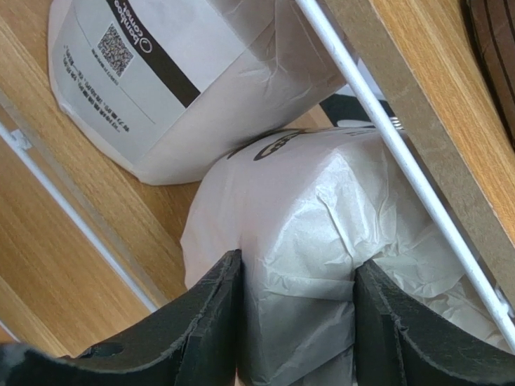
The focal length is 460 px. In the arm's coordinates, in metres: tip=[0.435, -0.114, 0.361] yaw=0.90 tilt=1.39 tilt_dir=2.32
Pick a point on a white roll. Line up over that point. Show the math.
White roll: at (162, 65)
Where the gripper would land: (298, 264)
Error right in the image ≈ -0.051 m
Error up in the image ≈ 0.064 m
Image right, in the arm's axes = (cos(yaw), sin(yaw)) = (cos(0.90), sin(0.90)) = (0.622, 0.783)
Image up, in the arm's axes = (-sin(yaw), cos(yaw)) = (-0.783, 0.622)
Move = error right × image right + error up × image up = -0.051 × (0.622, 0.783) + 0.064 × (-0.783, 0.622) = (-0.082, 0.000) m
Target = tip + move = (0.435, -0.114) + (-0.082, 0.000) = (0.353, -0.114) m
Distance to move = √((-0.082)² + 0.000²) = 0.082 m
Lined up before moving (within 0.02 m)? 0.082 ≥ 0.02, so no
